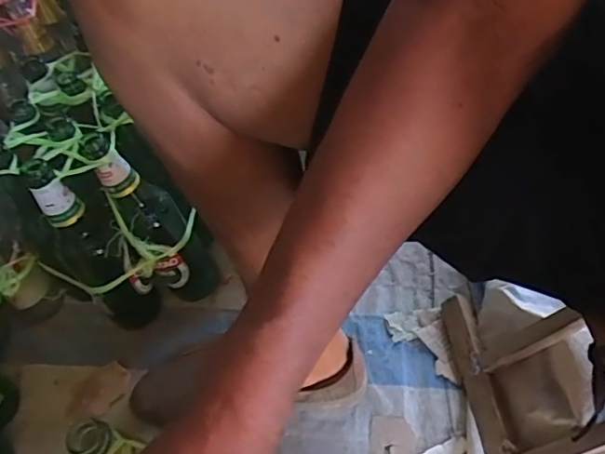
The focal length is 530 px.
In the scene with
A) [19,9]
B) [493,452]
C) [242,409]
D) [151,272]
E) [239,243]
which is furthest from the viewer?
[19,9]

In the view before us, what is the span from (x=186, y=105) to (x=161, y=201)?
0.277m

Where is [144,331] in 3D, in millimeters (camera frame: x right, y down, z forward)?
(-213, 142, 721)

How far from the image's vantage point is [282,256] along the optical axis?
0.284 metres

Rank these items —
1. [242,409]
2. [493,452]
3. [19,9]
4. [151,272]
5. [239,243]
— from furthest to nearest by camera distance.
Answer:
[19,9], [151,272], [493,452], [239,243], [242,409]

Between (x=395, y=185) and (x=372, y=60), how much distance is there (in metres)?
0.071

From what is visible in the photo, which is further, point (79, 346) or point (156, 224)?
point (79, 346)

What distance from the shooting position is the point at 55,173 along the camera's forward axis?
536 millimetres

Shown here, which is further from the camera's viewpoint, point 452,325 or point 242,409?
point 452,325

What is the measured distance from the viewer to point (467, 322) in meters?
0.671

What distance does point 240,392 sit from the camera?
259 millimetres

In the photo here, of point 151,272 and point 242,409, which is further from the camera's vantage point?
point 151,272

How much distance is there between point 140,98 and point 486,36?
0.727 ft

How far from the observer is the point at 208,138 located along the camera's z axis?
378mm

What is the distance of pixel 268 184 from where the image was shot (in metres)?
0.418

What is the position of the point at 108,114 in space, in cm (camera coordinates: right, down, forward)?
(-21.2, -12.3, 58.3)

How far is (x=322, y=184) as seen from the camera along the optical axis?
281 mm

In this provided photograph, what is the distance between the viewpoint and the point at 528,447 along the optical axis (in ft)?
1.877

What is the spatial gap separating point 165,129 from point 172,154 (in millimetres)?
22

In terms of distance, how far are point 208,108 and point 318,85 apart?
77 mm

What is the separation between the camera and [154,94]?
1.158ft

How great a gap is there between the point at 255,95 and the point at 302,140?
0.049m

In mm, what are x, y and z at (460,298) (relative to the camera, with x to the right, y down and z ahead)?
(204, 92, 689)
